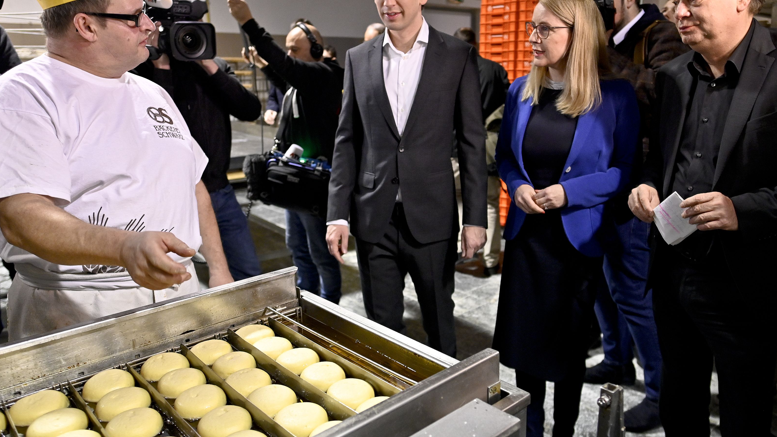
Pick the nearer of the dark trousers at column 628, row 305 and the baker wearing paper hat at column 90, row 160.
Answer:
baker wearing paper hat
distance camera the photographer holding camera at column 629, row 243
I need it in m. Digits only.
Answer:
2.59
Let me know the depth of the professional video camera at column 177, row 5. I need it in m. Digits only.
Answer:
2.67
